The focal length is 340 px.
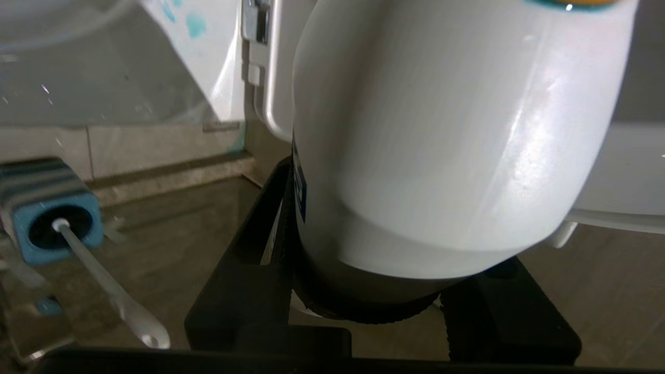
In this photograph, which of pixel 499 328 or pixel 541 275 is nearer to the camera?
pixel 499 328

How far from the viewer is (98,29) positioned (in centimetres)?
26.3

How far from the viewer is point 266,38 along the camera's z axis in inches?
13.15

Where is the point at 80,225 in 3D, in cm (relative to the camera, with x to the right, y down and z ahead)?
(-41.5, 6.1, 55.2)

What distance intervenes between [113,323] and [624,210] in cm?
58.6

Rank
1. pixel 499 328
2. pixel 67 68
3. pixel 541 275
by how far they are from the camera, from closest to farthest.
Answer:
pixel 499 328
pixel 67 68
pixel 541 275

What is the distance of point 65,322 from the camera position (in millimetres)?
452

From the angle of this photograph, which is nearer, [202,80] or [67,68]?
[67,68]

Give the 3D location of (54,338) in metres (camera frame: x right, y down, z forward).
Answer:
(-0.358, 0.194, 0.431)

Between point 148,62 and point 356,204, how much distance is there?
0.31m

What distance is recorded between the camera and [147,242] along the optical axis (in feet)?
2.16

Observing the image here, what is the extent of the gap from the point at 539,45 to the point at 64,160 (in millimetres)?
800

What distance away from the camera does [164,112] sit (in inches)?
12.92

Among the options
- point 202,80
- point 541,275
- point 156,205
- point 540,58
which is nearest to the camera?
point 540,58

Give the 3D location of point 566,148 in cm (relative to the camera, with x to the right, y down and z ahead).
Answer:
(3.8, -0.6, 5.4)

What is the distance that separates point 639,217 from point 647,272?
390 mm

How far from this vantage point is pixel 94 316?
46.9 cm

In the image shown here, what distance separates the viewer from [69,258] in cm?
54.5

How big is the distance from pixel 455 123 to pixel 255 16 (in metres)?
0.34

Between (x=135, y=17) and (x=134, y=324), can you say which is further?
(x=134, y=324)

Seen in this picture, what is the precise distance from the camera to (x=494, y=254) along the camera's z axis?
63mm

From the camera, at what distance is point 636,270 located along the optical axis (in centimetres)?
49.5
